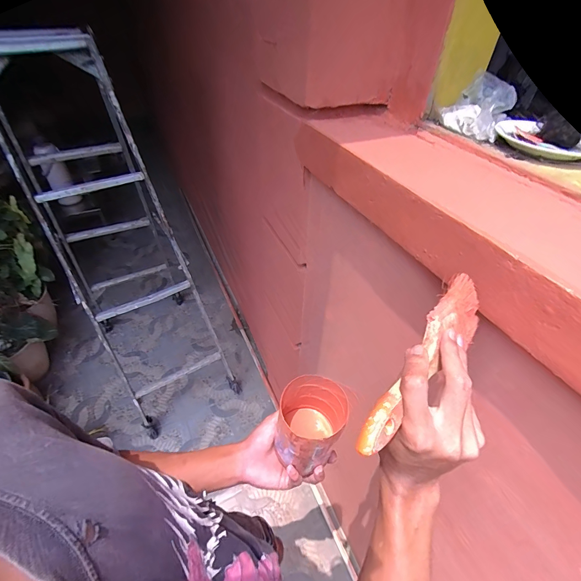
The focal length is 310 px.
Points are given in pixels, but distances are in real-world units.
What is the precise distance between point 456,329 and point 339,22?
0.502 meters

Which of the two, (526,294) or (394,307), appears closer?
(526,294)

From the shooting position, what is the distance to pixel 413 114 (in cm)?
57.0

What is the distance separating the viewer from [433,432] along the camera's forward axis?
236 mm

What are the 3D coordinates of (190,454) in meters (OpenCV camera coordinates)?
(-0.146, 0.239, 0.457)

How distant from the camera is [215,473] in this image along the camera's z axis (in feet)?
1.461

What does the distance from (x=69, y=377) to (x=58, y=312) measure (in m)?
0.340

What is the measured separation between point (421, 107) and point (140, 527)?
2.234ft

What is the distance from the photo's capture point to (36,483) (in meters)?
0.187

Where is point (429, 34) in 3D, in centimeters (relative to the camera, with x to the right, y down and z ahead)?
(22.2, -40.8, 50.0)

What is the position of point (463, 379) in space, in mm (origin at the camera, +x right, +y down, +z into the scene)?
(134, 69, 244)

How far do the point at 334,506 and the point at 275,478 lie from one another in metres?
0.999

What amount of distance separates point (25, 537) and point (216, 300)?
1827mm

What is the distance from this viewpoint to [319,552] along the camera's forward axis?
1.164 metres

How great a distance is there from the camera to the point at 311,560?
1.153 metres

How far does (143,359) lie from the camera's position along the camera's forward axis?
164.6 centimetres

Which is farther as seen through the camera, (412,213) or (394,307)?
(394,307)

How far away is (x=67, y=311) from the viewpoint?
1644 mm

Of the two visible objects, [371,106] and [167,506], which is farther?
[371,106]

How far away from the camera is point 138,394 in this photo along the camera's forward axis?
1254 mm

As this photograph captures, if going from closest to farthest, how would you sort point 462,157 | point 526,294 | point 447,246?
1. point 526,294
2. point 447,246
3. point 462,157

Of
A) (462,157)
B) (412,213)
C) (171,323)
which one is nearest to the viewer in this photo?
(412,213)

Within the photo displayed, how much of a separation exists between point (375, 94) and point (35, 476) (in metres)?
0.673
